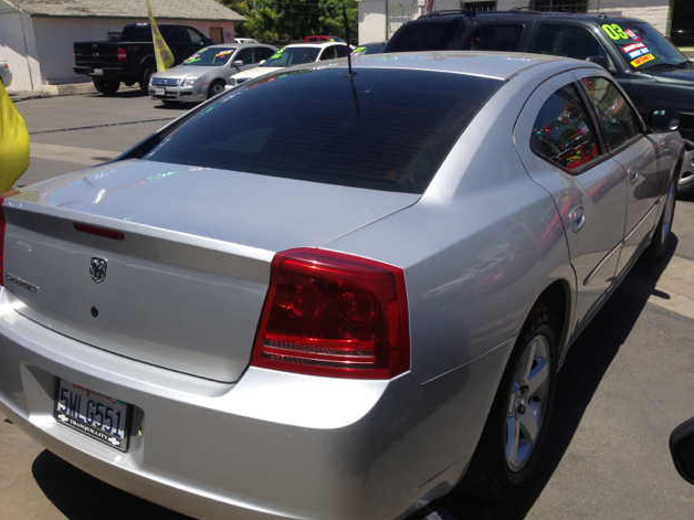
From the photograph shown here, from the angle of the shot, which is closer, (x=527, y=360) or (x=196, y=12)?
(x=527, y=360)

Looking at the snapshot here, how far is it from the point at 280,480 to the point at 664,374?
2.73 meters

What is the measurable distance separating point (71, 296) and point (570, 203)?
6.40ft

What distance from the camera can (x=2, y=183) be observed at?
430cm

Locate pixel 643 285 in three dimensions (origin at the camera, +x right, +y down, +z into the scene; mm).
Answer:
(2264, 194, 5075)

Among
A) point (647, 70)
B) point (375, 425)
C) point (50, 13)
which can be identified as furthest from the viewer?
point (50, 13)

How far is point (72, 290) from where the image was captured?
6.98 ft

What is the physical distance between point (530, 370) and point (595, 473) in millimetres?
610

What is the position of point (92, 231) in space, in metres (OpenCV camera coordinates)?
(-0.79, -0.09, 2.05)

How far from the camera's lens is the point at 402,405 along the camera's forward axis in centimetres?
180

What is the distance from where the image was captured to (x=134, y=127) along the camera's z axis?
13.5 metres

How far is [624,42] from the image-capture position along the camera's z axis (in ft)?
24.8

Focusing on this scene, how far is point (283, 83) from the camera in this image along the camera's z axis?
321cm

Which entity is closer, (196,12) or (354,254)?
(354,254)

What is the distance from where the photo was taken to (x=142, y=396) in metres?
1.91

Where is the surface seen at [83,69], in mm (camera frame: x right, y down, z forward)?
(-8030, -5825, 20251)

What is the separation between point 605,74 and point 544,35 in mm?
4069

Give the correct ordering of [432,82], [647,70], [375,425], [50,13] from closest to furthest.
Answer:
[375,425]
[432,82]
[647,70]
[50,13]

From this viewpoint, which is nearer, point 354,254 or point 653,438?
point 354,254

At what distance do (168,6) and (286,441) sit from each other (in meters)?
30.4

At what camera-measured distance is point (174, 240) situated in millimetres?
1909

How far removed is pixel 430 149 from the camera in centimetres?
244

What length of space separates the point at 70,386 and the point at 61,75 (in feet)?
80.7
